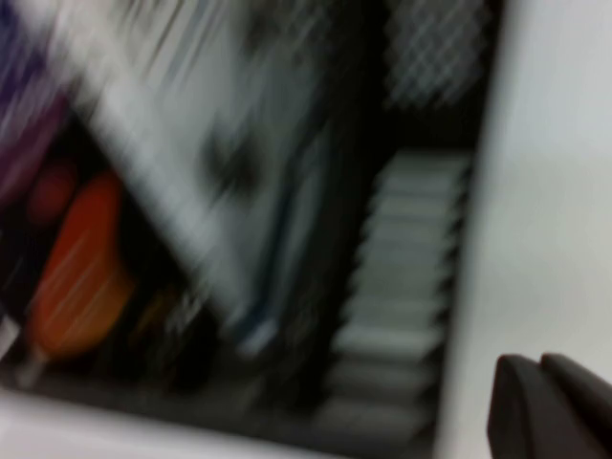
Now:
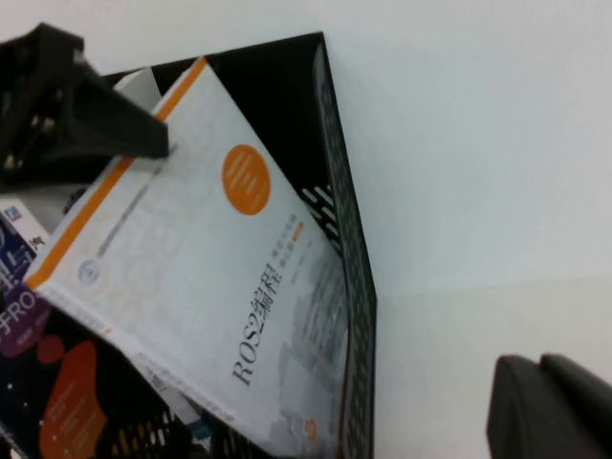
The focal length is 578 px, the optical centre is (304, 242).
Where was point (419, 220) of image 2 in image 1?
[568, 66]
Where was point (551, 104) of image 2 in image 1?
out of view
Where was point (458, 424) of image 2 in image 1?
[576, 352]
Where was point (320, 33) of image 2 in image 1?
out of view
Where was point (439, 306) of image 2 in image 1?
[560, 186]
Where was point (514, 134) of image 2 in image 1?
out of view
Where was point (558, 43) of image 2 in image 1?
out of view
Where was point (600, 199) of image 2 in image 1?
out of view
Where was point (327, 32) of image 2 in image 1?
out of view
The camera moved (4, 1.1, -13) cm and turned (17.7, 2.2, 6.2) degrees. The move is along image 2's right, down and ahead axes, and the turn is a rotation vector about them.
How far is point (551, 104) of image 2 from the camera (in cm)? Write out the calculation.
Same point in image 1: out of view, so can't triangulate
Depth by eye ≈ 44.4 cm
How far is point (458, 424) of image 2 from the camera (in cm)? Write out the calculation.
Same point in image 1: (576, 352)
Lens distortion: small
Corrected for the turn = (576, 352) rotated by (-17.7, -2.2, -6.2) degrees = (598, 517)
Parallax in x = 598 - 458 = 140 px
Pixels from centre = 598 - 304 = 294 px
Depth = (focal length · move right - pixels from centre · move ahead) / parallax = (578 · 4 - 294 · (-13)) / 140 = (2312 - (-3822)) / 140 = 6134 / 140 = 43.8 cm
